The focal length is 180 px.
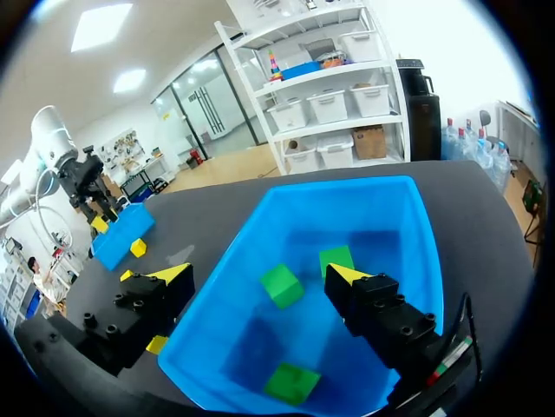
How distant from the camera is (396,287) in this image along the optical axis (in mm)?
66

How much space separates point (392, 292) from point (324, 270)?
3.40 inches

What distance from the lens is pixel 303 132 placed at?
1.302 meters

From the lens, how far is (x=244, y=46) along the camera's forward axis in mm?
1076

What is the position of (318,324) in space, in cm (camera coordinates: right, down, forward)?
(4.9, 11.4, 13.9)

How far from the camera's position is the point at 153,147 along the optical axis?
12.475 feet

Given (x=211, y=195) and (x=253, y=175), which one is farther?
(x=253, y=175)

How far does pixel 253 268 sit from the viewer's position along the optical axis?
184mm

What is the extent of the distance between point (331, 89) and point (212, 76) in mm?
2601

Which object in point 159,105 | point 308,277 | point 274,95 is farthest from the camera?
point 159,105

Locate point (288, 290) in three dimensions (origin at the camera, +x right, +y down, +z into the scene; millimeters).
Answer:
(21, 83, 158)

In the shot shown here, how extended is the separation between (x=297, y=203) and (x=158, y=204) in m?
0.604

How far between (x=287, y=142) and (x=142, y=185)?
3613 millimetres

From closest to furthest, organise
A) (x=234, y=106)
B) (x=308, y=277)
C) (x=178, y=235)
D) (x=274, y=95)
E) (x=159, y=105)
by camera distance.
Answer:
(x=308, y=277) < (x=178, y=235) < (x=274, y=95) < (x=234, y=106) < (x=159, y=105)

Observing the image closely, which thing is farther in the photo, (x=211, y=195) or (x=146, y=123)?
(x=146, y=123)

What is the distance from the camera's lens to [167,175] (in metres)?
4.014

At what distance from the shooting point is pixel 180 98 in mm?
3299

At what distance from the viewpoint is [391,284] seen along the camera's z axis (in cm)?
6.7

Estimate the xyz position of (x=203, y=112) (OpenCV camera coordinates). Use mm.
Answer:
(-1325, -1903, 3393)

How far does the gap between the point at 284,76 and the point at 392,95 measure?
920 mm

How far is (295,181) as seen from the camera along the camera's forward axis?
14.70 inches

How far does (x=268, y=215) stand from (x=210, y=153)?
4172 millimetres

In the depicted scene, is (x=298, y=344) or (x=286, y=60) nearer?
(x=298, y=344)
